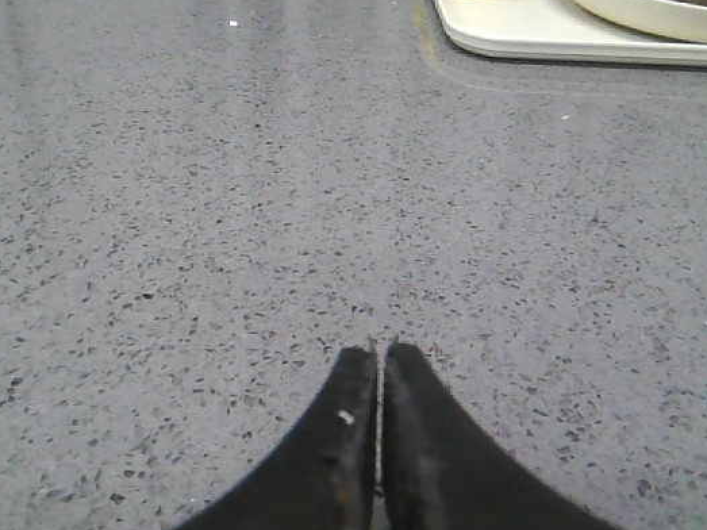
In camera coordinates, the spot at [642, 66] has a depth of 386 millimetres.
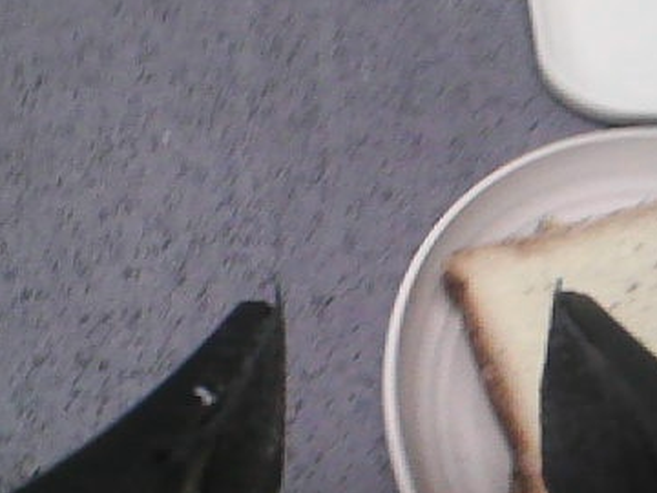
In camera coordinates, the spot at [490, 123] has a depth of 347 millimetres.
